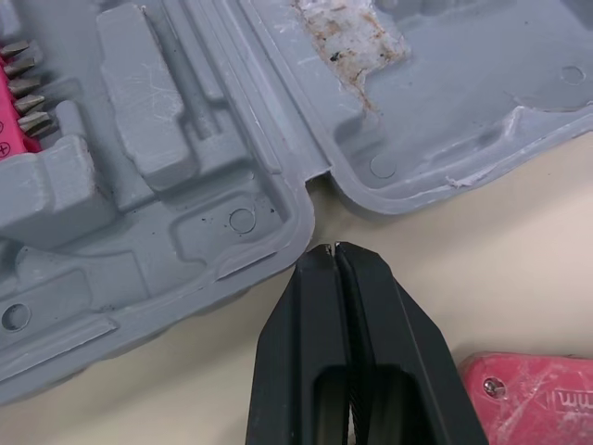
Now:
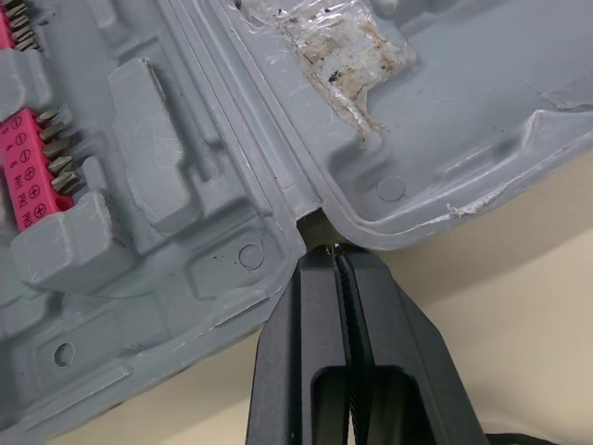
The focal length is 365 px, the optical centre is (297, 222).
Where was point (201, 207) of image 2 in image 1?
moved
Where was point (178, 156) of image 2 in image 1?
moved
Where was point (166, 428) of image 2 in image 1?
out of view
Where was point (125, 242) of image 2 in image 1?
moved
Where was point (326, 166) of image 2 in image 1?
moved
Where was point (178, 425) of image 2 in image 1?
out of view
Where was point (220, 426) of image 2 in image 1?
out of view
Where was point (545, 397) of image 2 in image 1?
out of view
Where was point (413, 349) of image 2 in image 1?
on the gripper
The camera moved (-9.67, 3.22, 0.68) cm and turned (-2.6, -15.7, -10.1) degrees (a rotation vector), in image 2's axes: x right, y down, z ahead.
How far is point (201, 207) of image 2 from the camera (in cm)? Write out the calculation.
Same point in image 1: it moved, so can't triangulate
Estimated depth ≈ 11.0 cm
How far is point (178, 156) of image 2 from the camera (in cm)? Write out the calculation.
Same point in image 1: it moved, so can't triangulate
Estimated depth ≈ 11.0 cm
